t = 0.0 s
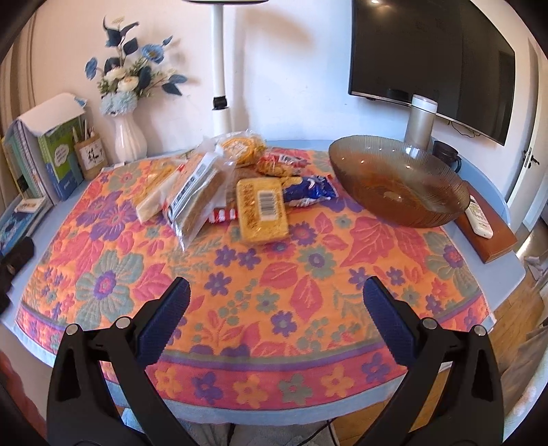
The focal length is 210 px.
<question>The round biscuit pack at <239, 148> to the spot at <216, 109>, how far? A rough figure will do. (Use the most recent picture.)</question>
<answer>177 millimetres</answer>
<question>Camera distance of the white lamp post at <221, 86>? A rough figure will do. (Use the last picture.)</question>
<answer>392 millimetres</answer>
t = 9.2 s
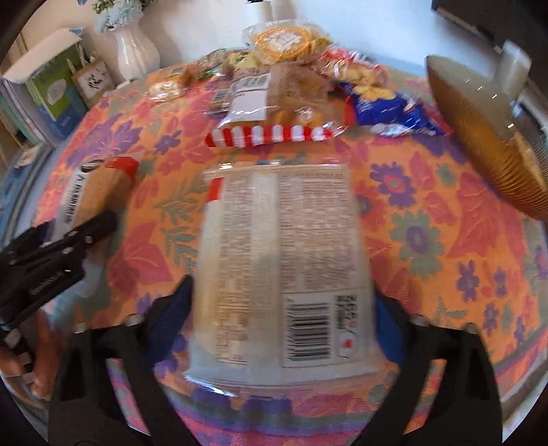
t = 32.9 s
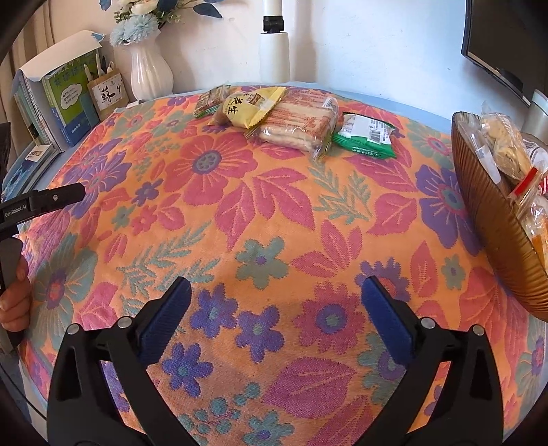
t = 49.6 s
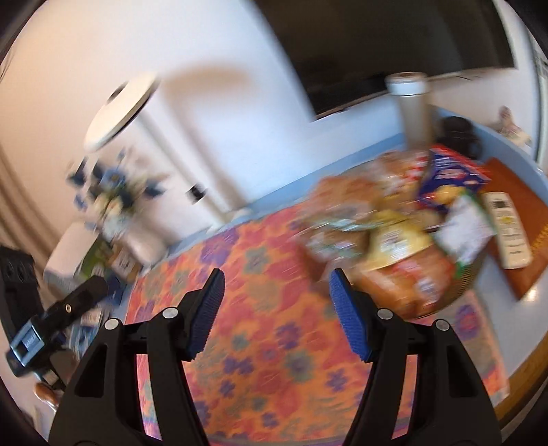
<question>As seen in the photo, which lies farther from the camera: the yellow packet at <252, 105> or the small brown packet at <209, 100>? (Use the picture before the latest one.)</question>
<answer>the small brown packet</answer>
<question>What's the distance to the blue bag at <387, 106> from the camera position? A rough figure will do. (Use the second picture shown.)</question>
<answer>138 millimetres</answer>
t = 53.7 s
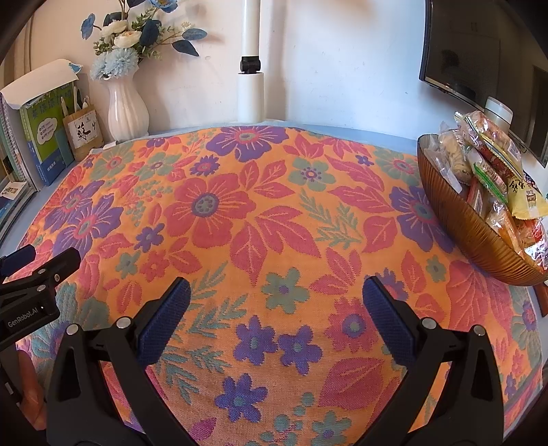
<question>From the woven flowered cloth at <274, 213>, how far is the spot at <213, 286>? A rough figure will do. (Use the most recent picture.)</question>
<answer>89 millimetres</answer>
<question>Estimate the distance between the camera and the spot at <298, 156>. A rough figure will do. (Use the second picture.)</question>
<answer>157 millimetres</answer>
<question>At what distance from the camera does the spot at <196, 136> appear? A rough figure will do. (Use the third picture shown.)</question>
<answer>225 millimetres</answer>
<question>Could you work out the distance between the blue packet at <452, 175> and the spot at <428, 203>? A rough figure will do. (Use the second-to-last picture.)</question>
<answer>54 millimetres</answer>
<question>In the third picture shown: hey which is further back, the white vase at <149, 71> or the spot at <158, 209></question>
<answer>the white vase at <149, 71></answer>
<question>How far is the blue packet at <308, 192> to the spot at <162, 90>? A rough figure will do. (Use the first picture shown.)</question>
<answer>464 millimetres</answer>
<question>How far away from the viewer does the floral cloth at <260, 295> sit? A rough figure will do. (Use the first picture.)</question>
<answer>205 millimetres</answer>
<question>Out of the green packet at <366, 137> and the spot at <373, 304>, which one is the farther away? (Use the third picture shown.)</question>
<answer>the green packet at <366, 137></answer>
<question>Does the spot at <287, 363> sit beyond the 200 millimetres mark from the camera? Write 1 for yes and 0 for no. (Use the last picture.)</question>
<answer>0</answer>
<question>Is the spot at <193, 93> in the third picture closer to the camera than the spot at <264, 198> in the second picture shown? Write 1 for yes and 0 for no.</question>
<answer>0</answer>
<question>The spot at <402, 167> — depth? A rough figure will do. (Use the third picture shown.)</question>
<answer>182 millimetres</answer>
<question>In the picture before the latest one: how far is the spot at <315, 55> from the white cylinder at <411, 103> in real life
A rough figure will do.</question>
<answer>185 millimetres</answer>
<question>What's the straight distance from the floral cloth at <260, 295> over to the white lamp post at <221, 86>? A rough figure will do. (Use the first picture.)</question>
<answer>432 millimetres</answer>
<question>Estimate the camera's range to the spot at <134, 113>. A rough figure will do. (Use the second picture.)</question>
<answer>229 millimetres</answer>
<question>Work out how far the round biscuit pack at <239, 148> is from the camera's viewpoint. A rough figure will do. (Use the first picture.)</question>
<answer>334 millimetres</answer>
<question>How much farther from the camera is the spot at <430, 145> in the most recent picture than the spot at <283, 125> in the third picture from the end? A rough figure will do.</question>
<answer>28 millimetres</answer>
